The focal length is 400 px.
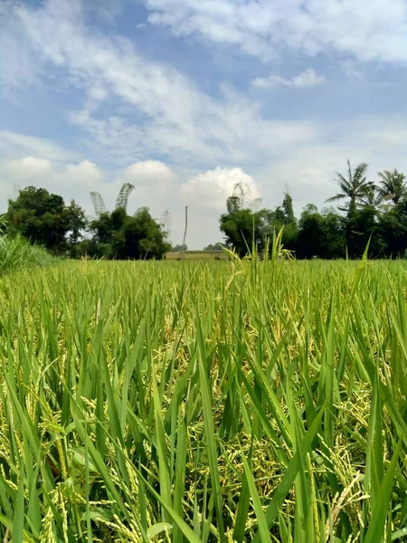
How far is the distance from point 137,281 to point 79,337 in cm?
122

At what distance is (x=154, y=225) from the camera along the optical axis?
3247 cm

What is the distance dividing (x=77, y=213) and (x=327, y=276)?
32.2 metres

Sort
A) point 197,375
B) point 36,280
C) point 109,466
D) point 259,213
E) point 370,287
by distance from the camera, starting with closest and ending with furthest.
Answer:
point 109,466, point 197,375, point 370,287, point 36,280, point 259,213

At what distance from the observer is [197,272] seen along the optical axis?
2283 millimetres

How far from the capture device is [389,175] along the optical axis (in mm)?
30250

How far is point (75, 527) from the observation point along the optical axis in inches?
18.0

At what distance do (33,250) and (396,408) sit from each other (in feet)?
22.6

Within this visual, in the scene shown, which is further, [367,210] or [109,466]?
[367,210]

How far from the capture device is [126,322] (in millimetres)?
858

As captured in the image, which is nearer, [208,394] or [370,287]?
[208,394]

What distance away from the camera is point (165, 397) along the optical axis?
27.8 inches

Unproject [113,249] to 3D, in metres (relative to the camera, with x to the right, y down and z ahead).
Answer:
(-7.03, -1.73, 30.94)

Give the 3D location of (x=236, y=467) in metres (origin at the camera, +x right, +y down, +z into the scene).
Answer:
(0.04, 0.25, 0.51)

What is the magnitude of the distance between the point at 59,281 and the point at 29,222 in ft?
103

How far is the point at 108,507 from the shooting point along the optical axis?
497 mm

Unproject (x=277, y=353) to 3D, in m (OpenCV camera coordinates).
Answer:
(0.12, 0.13, 0.63)

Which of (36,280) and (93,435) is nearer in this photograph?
(93,435)

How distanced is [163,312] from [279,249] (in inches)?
29.1

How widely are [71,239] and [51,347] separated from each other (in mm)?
34724

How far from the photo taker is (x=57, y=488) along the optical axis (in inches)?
17.4

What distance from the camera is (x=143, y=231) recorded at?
3105cm

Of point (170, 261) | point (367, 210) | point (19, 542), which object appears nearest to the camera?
point (19, 542)
